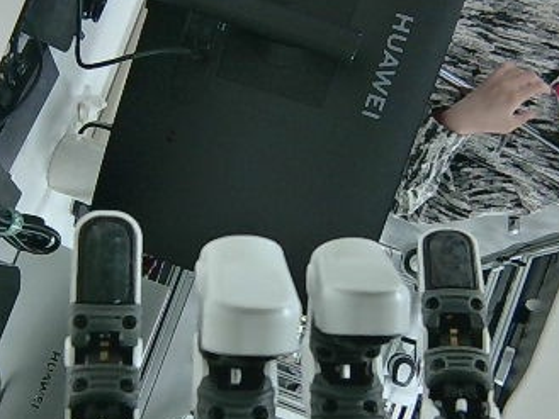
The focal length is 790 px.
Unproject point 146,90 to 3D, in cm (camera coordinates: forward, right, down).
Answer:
(85.8, -14.4, -12.9)

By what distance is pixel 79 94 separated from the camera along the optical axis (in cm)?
100.3

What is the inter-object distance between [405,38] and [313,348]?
654 mm

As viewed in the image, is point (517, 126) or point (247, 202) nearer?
point (247, 202)

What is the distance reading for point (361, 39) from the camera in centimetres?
80.7

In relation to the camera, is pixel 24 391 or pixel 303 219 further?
pixel 24 391

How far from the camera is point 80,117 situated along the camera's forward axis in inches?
39.95

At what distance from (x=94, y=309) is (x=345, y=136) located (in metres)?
0.642

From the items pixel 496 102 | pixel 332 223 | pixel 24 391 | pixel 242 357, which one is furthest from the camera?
pixel 496 102

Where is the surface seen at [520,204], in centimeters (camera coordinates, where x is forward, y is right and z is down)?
(150.8, 45.7, -0.9)

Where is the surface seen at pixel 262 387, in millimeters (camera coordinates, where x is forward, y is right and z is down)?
(183, -4, 42)

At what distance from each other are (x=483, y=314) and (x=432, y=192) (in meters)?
1.367

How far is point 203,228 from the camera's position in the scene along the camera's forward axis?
0.844 m

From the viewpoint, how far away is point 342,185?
812mm

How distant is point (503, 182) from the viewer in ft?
4.937

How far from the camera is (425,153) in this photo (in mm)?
1515

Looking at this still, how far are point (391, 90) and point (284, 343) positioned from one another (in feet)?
2.140

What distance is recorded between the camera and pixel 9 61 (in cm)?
79.9

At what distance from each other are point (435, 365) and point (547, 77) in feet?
4.504

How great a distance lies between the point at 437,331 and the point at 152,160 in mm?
688

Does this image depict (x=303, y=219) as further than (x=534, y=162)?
No

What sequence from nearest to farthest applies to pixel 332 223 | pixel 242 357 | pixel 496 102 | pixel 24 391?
pixel 242 357
pixel 332 223
pixel 24 391
pixel 496 102

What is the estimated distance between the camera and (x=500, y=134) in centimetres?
148.3
